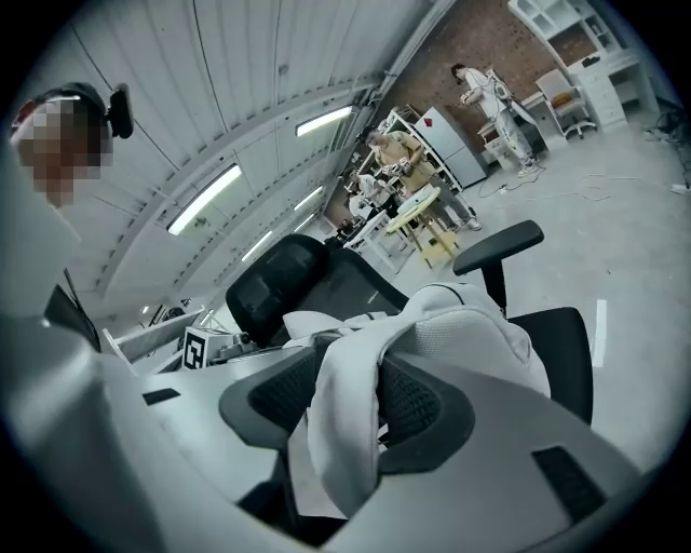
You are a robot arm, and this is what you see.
> The armrest at (x=498, y=245) is how far from the camera? Answer in a sentence.
From where the picture was taken, the armrest at (x=498, y=245) is about 1.0 feet away.
> Estimate the extra distance from the camera to the point at (x=347, y=223) compared with the point at (x=404, y=208). Answer in a sentence.
The front-to-back separation from the point at (x=404, y=208) back to the point at (x=347, y=223) is 10.3 feet.
> Need depth of the point at (x=400, y=142) from the camera. Answer in a sentence.
The point at (x=400, y=142) lies at roughly 4.5 feet from the camera.
> Report the depth value at the point at (x=469, y=229). Answer in a sentence.
Relative to the camera, the point at (x=469, y=229) sits at a depth of 5.6 feet.
> In three-dimensional space, how far apart are the point at (x=347, y=223) and the armrest at (x=498, y=245)? Reply in plain English.
Straight-line distance, the point at (x=347, y=223) to the armrest at (x=498, y=245): 14.5 feet.
> How far are the point at (x=335, y=160) and the point at (x=404, y=208) from each other? Answer in a sentence.
The actual distance between the point at (x=335, y=160) and the point at (x=404, y=208) is close to 13.6 feet.
> Report the depth value at the point at (x=329, y=190). Answer in a sentence.
The distance from the camera to the point at (x=329, y=190) is 15.9 feet.
